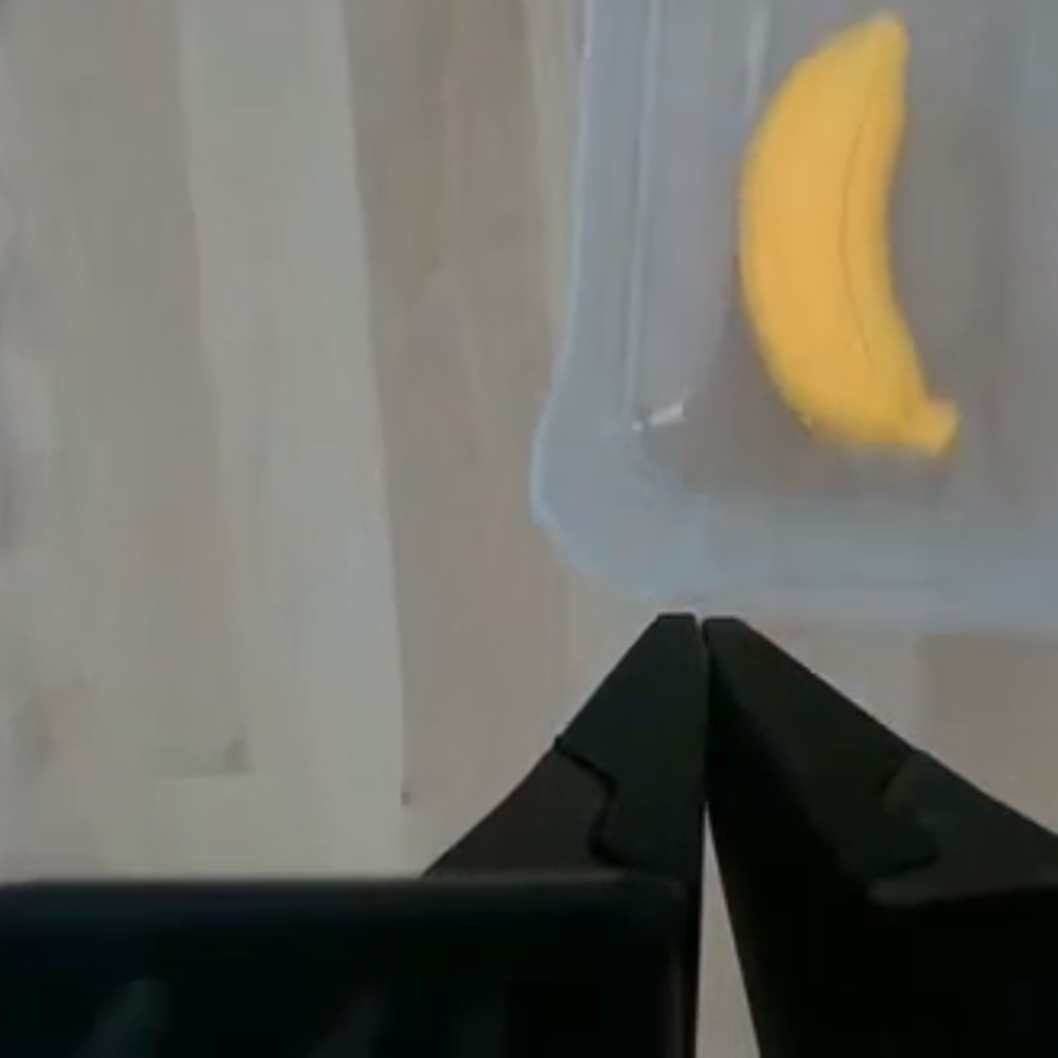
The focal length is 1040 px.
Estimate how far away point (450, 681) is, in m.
0.277
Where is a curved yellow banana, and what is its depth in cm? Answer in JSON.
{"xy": [822, 155], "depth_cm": 21.8}
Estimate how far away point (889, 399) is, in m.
0.224
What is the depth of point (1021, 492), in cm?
25.3
